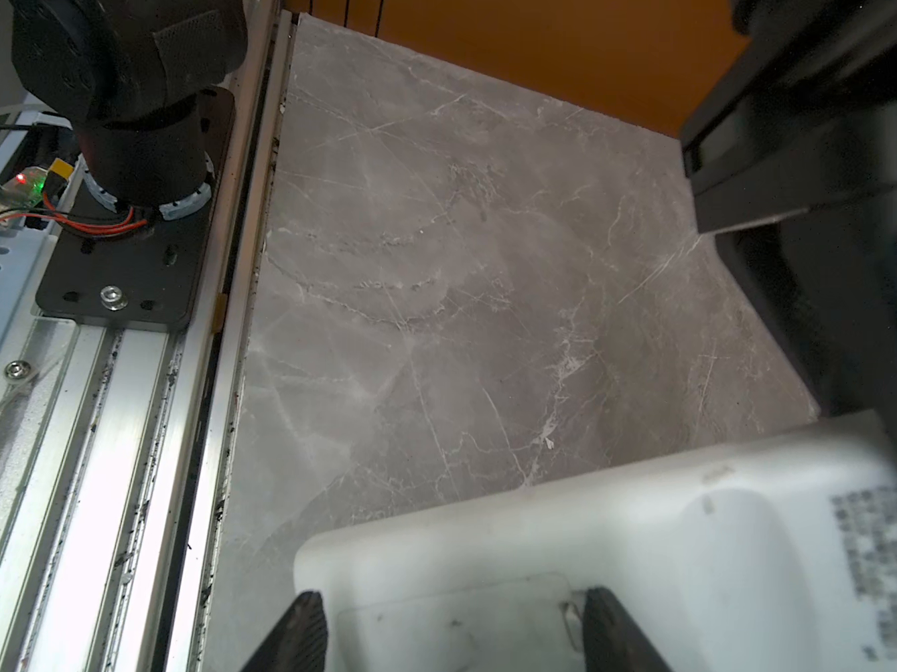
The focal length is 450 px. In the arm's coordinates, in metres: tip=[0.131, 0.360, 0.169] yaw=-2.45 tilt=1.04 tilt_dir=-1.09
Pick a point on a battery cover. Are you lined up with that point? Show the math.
Battery cover: at (461, 634)
Where the gripper would land if lowered vertically: (445, 613)
Offset right in the picture ≈ 0.005 m
Offset up in the picture ≈ -0.004 m
Picture right, in the arm's axes = (cos(yaw), sin(yaw)) = (cos(-2.45), sin(-2.45)) = (-0.770, -0.638)
Picture up, in the arm's axes = (-sin(yaw), cos(yaw)) = (0.638, -0.770)
Move = offset right × picture right + offset up × picture up = 0.005 × (-0.770, -0.638) + (-0.004) × (0.638, -0.770) = (-0.006, 0.000) m
New position = tip + move = (0.131, 0.360) + (-0.006, 0.000) = (0.125, 0.360) m
Length of the move = √((-0.006)² + 0.000²) = 0.006 m
Lined up (within 0.02 m)? 0.006 < 0.02, so yes
